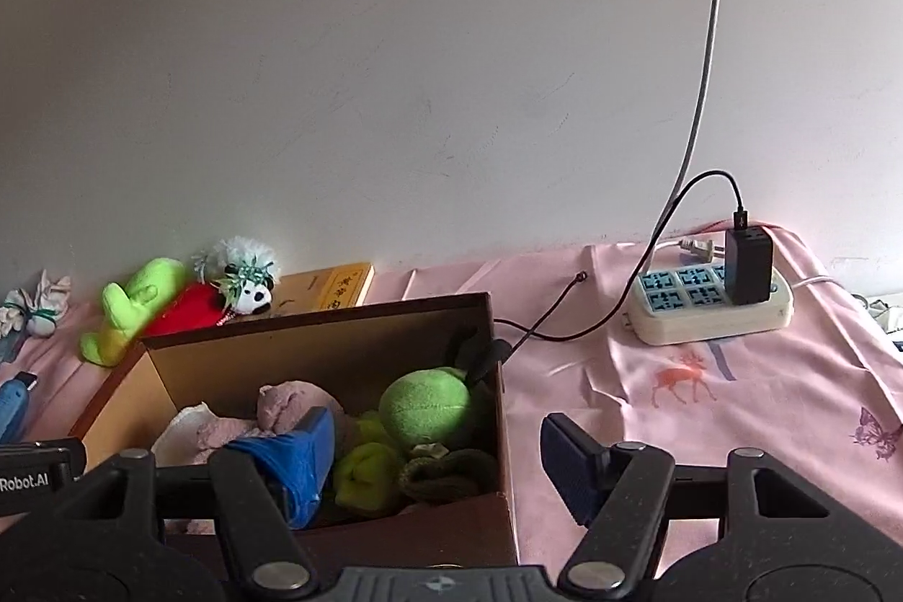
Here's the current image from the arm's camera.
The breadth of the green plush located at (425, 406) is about 5.3 cm.
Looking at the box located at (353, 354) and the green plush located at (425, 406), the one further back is the box.
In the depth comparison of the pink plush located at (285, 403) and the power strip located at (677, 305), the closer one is the pink plush.
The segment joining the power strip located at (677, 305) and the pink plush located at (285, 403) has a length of 35.7 cm.
